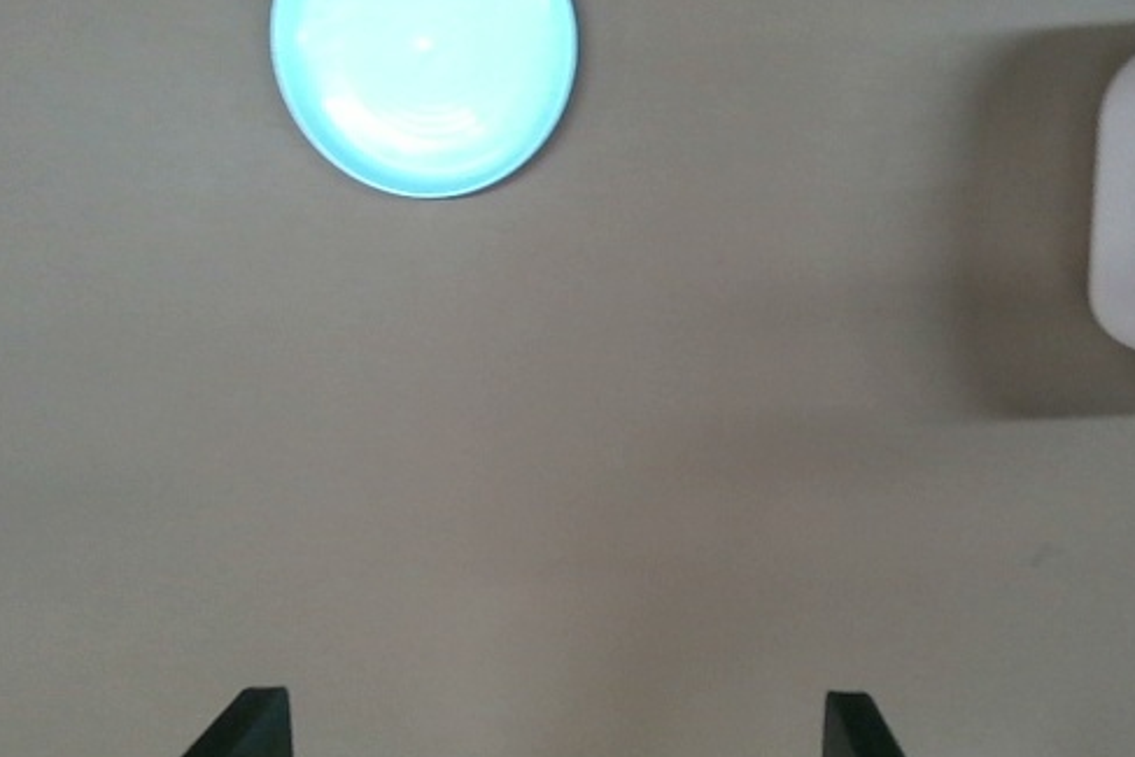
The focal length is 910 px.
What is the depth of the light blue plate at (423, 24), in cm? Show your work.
Physical span ≈ 18.8 cm
Edges: (271, 38), (576, 38)
Span in pixels = 576 - 271 = 305 px
Depth = focal length * physical span / span in pixels = 910 * 18.8 / 305 = 56.1 cm
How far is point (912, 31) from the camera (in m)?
0.572
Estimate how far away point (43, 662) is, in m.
0.659
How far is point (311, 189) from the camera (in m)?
0.588
